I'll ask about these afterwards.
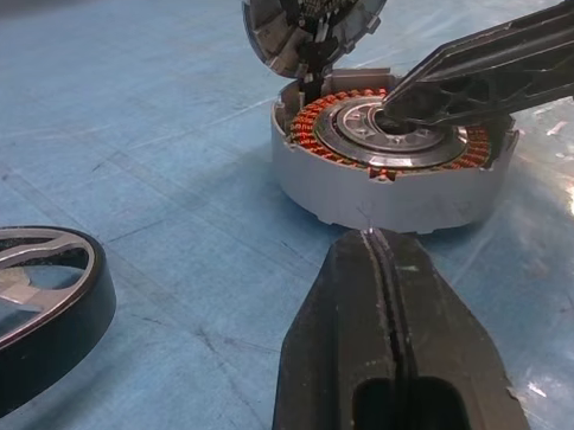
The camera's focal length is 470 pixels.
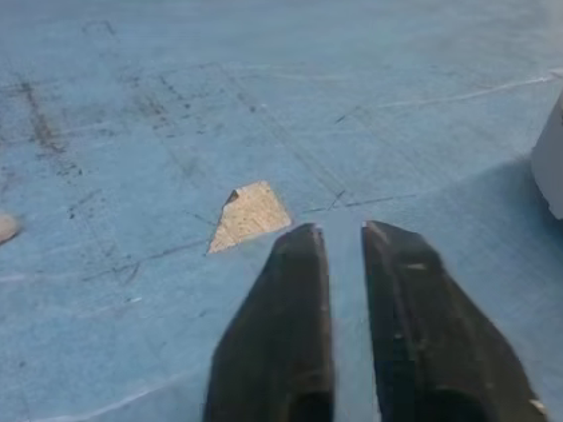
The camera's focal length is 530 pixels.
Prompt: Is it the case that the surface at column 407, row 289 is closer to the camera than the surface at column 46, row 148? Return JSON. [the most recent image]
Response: {"value": true}

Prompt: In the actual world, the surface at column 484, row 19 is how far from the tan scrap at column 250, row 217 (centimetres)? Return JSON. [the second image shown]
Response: {"value_cm": 23.5}

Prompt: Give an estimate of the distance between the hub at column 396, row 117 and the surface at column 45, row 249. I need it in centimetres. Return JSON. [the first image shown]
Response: {"value_cm": 12.6}

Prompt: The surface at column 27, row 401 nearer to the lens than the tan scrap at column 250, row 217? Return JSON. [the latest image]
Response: {"value": true}

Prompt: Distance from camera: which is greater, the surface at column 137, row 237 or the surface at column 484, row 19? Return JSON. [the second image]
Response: {"value": "surface at column 484, row 19"}

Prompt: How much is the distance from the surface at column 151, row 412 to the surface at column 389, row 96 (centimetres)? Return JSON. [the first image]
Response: {"value_cm": 13.3}

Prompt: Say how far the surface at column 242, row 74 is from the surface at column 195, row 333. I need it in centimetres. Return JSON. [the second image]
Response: {"value_cm": 14.5}

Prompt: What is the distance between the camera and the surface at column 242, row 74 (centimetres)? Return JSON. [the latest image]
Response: {"value_cm": 24.6}

